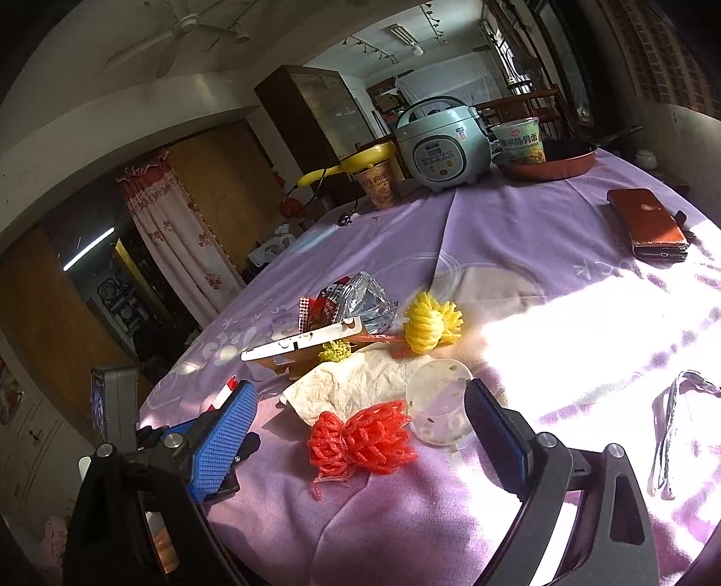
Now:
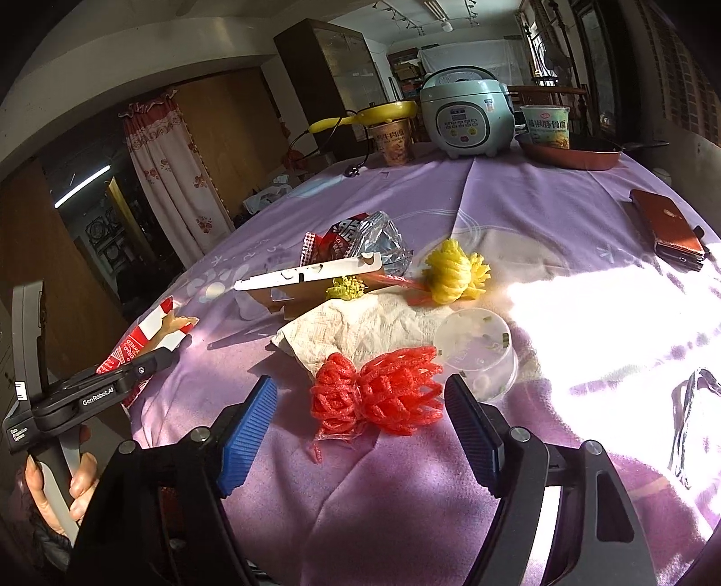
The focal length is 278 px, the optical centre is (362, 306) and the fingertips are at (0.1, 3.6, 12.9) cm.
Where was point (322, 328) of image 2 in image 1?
[317, 389]
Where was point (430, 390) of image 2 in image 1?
[399, 437]
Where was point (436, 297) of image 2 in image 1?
[415, 349]
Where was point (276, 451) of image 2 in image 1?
[286, 493]
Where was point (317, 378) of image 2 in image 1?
[311, 433]
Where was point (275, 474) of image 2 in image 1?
[287, 512]
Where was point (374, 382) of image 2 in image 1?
[355, 433]
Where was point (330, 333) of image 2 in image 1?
[324, 392]
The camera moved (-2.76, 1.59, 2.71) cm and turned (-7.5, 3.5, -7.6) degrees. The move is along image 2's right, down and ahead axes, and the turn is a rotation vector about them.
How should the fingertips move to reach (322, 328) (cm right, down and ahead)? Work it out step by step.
Same point in image 1: (317, 389)
Lens distortion: too large to triangulate
Depth ≈ 18.0 cm
Right of the camera = (x - centre x) * depth / focal length = (322 - 362) * 18.0 / 278 = -2.6 cm
Down from the camera = (y - centre y) * depth / focal length = (328 - 306) * 18.0 / 278 = 1.4 cm
From the fingertips = (right, down, depth) - fingertips = (-2.6, 1.4, 18.0) - (0.1, 3.6, 12.9) = (-2.7, -2.2, 5.1) cm
Between the fingers? no
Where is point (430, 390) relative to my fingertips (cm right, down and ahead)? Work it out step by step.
Same point in image 1: (399, 437)
Lens distortion: small
Without the rotation = (399, 437) rotated by (7.5, -3.5, 7.6) degrees = (366, 397)
Parallax in x = 366 - 430 = -64 px
Pixels from centre = 366 - 362 = 4 px
Depth = (focal length * move right - pixels from centre * move ahead) / parallax = (278 * (-2.76) - 4 * 2.71) / (-64) = (-767.28 - 10.84) / (-64) = -778.12 / (-64) = 12.2 cm
Right of the camera ≈ 3.1 cm
Down from the camera ≈ 3.9 cm
From the fingertips = (right, down, depth) - fingertips = (3.1, 3.9, 12.2) - (0.1, 3.6, 12.9) = (3.0, 0.3, -0.7) cm
Between the fingers? maybe
